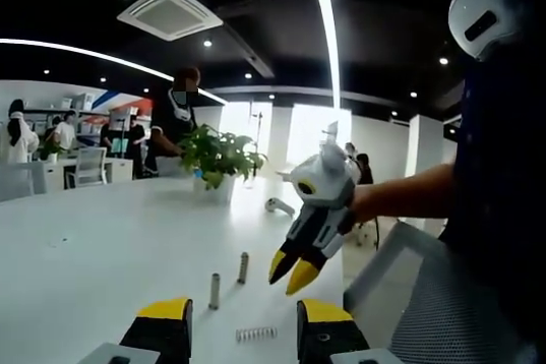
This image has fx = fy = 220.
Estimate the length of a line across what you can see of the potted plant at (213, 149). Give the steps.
Actual size ≈ 27.7 cm
Edge pixels: (193, 131), (240, 175)
Size in the image = √((240 - 193)² + (175 - 131)²) = 64 px
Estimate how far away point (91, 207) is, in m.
0.623
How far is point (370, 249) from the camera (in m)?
2.779
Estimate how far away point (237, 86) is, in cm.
489.1
